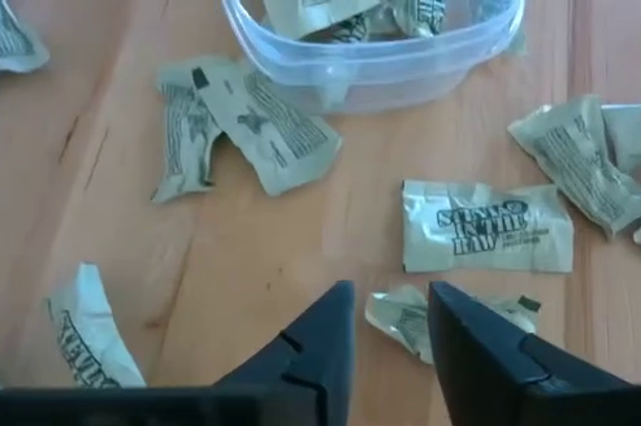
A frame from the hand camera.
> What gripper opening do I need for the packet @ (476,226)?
~30 millimeters.
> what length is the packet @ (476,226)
~61 millimeters.
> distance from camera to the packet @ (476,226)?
~150 millimeters.
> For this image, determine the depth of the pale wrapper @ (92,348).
~125 millimeters.
